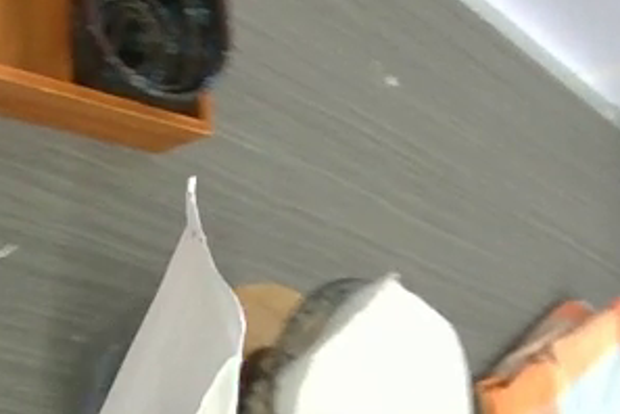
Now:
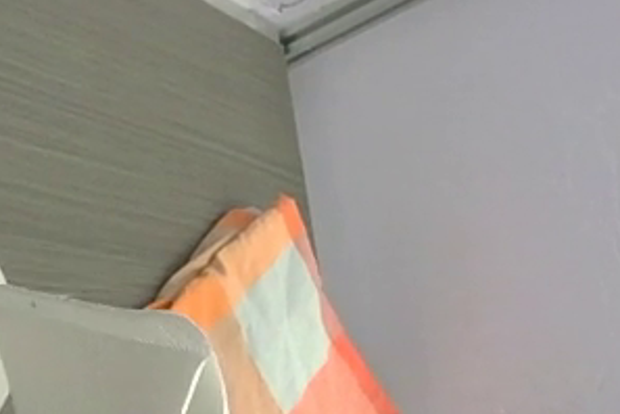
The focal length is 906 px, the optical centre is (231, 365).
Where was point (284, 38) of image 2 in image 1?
out of view
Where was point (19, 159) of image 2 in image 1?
[408, 232]
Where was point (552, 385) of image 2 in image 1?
out of view
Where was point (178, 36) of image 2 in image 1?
[551, 129]
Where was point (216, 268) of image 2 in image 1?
[548, 356]
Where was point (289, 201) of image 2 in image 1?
out of view
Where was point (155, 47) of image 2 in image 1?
[530, 137]
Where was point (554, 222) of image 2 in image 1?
out of view
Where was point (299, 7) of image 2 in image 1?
out of view
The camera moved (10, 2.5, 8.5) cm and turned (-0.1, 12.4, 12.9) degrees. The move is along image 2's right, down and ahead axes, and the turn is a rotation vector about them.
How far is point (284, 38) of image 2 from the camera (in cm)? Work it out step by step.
In image 1: out of view, so can't triangulate
Depth ≈ 94.5 cm
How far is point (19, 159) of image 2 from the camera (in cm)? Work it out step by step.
In image 1: (408, 232)
Lens distortion: small
Corrected for the turn = (408, 232) rotated by (0.1, -12.4, -12.9) degrees = (178, 219)
Parallax in x = 178 - 19 = 159 px
Pixels from centre = 178 - 231 = -53 px
Depth = (focal length * move right - pixels from centre * move ahead) / parallax = (906 * 10 - (-53) * 8.5) / 159 = (9060 - (-450.5)) / 159 = 9510.5 / 159 = 59.8 cm
